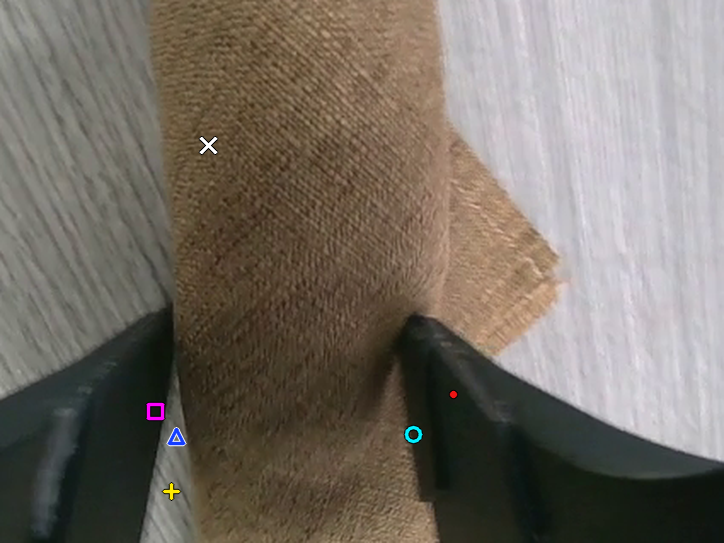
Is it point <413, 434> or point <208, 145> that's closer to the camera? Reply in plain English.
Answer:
That's point <208, 145>.
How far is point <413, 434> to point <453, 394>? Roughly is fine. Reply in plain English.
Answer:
Just about 0.04 m.
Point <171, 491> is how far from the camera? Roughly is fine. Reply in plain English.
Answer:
Close to 0.16 m.
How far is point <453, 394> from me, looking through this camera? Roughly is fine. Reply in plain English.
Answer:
Estimated at 0.11 m.
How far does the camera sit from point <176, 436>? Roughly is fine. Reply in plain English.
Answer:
The camera is 0.16 m from point <176, 436>.
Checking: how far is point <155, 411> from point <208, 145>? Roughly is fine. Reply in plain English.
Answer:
Estimated: 0.05 m.
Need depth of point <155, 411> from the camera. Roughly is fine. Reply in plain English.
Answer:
It's 0.13 m away.
